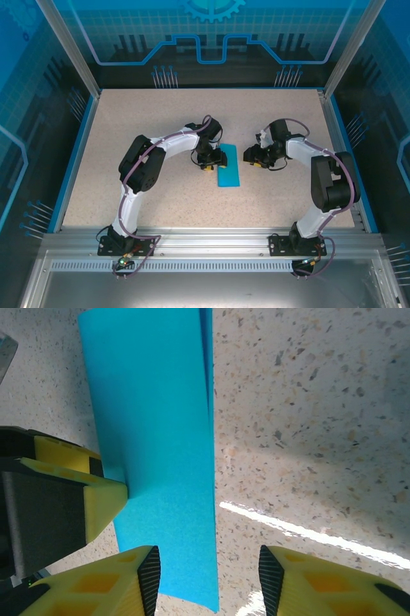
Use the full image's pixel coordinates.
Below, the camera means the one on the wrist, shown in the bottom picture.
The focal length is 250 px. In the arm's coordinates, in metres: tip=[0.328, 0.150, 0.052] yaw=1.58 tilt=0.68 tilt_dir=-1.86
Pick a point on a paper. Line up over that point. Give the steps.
Paper: at (154, 436)
Spot straight below the gripper: (264, 513)
Gap right in the picture ≈ -0.073 m
Gap up in the picture ≈ 0.034 m
Picture right, in the arm's axes = (cos(yaw), sin(yaw)) = (cos(1.58), sin(1.58)) = (-0.009, 1.000)
Picture up, in the arm's axes = (-sin(yaw), cos(yaw)) = (-1.000, -0.009)
Move = gap right × picture right + gap up × picture up = -0.073 × (-0.009, 1.000) + 0.034 × (-1.000, -0.009) = (-0.033, -0.073) m
New position = tip + move = (0.328, 0.150) + (-0.033, -0.073) = (0.295, 0.077) m
Length of the move = √((-0.033)² + (-0.073)²) = 0.080 m
Lined up already (within 0.02 m)? 0.080 ≥ 0.02, so no
